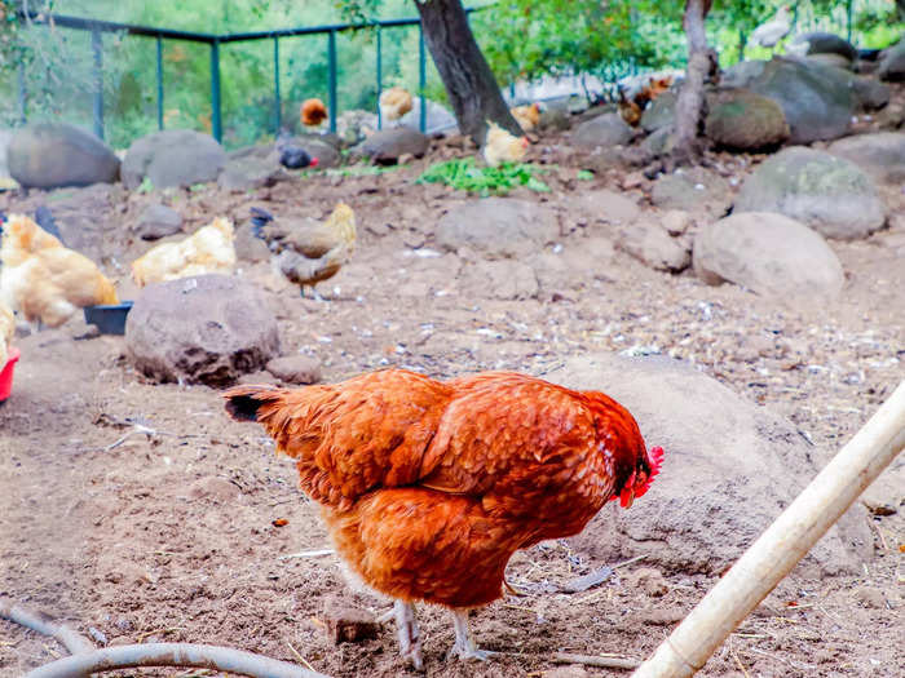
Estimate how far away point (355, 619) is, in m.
2.36
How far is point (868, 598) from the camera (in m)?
2.59
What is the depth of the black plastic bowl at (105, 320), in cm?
553.5
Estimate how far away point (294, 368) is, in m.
4.61
